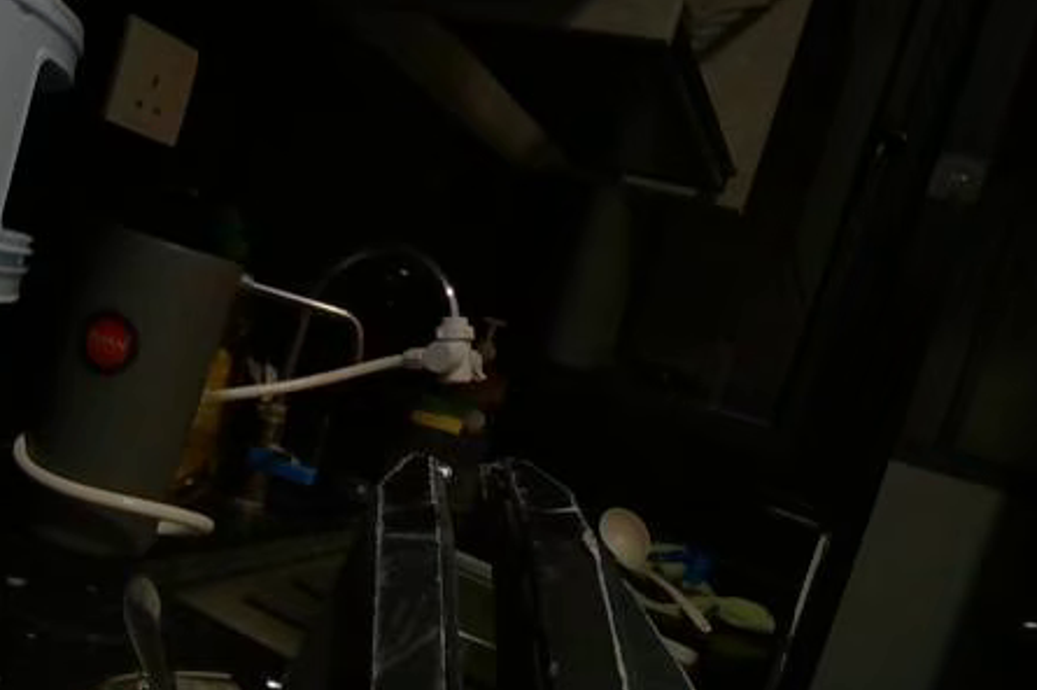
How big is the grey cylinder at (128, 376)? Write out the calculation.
Actual size ~ 18.1 cm
Edge pixels: (92, 483), (174, 245)
Size in the image = sqrt((174 - 92)**2 + (483 - 245)**2) = 252 px
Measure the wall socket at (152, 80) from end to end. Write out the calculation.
Actual size ~ 8.7 cm
Edge pixels: (138, 132), (165, 33)
Size in the image = sqrt((165 - 138)**2 + (132 - 33)**2) = 103 px
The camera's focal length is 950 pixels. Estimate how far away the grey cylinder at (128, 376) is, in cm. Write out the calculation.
Depth = focal length * actual size / size in the image = 950 * 18.1 / 252 = 68.2 cm
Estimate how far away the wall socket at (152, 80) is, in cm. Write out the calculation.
Depth = focal length * actual size / size in the image = 950 * 8.7 / 103 = 80.2 cm
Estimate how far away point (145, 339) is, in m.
0.679
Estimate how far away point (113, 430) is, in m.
0.681
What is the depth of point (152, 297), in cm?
67.7
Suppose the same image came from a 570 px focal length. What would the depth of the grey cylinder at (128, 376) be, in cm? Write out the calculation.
Depth = focal length * actual size / size in the image = 570 * 18.1 / 252 = 40.9 cm
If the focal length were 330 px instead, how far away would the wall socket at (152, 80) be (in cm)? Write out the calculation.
Depth = focal length * actual size / size in the image = 330 * 8.7 / 103 = 27.9 cm
